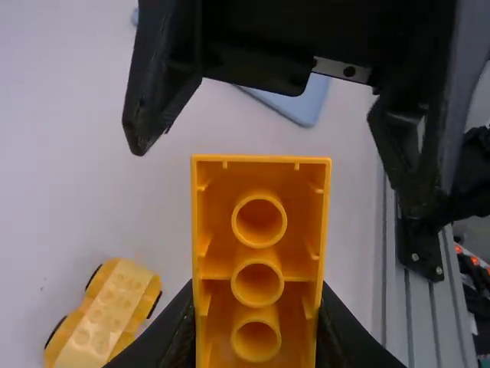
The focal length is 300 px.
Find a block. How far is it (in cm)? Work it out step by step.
Pixel: (259, 257)
Edges: (193, 261), (324, 261)
Size in pixels = 324 − 193 = 131 px
Real size ≈ 3.4 cm
Depth = focal length × real size / size in pixels = 300 × 3.4 / 131 = 7.8 cm
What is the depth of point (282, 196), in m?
0.08
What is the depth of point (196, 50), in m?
0.12
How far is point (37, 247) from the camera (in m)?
0.27
